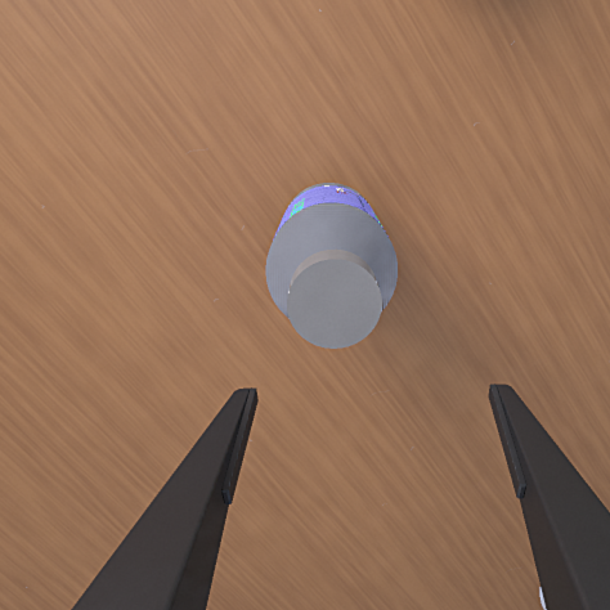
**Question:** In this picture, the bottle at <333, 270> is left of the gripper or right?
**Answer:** Left.

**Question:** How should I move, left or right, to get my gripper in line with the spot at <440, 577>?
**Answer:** Right.

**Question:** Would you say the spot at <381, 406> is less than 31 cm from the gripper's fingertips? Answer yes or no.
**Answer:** Yes.

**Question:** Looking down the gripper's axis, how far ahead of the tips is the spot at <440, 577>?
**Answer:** Around 3.3 in.

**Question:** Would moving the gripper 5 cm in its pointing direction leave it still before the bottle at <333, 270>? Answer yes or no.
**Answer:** No.

